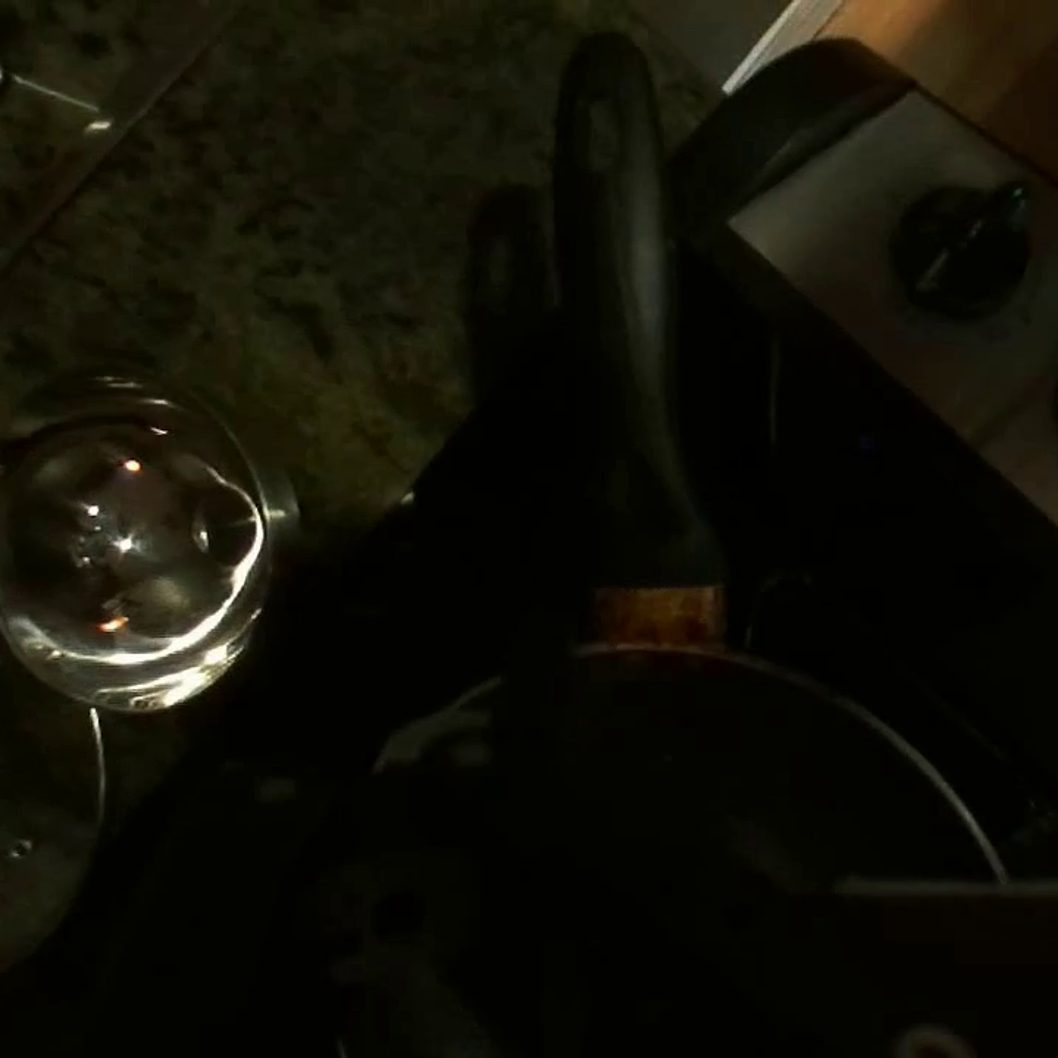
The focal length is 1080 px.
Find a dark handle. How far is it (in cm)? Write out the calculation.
Pixel: (612, 225)
Endpoints: (567, 320), (672, 308)
Size in pixels = √((672 - 567)² + (320 - 308)²) = 106 px
Actual size ≈ 2.7 cm
Depth = focal length · actual size / size in pixels = 1080 · 2.7 / 106 = 27.5 cm
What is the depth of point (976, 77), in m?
1.110
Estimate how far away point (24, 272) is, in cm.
44.6
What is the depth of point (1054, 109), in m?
1.099
